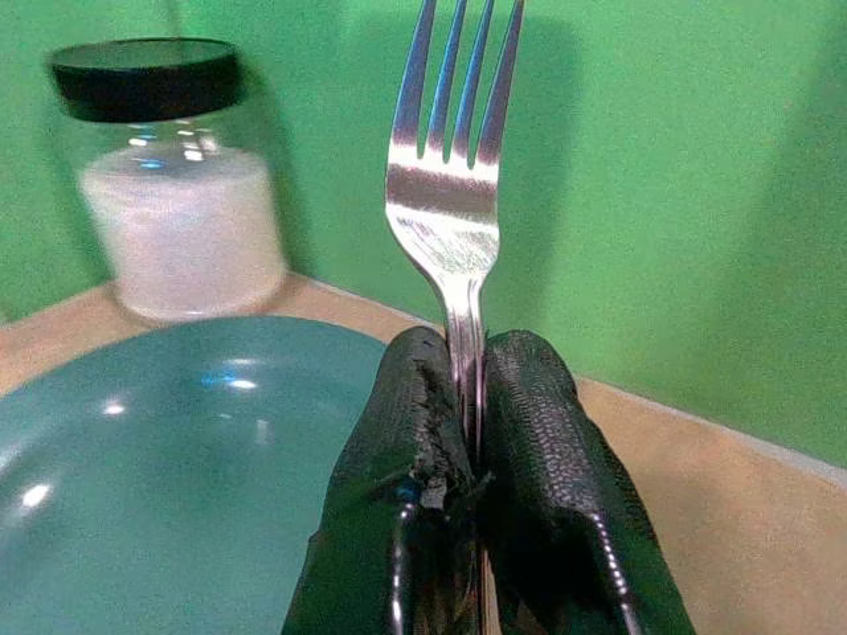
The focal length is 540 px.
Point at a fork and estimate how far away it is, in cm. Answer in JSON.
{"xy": [440, 191], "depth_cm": 12.0}
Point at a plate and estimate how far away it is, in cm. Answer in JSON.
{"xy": [101, 509], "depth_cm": 23.5}
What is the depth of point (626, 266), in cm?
29.1
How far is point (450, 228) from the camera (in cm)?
11.7
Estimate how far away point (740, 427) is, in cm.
30.0
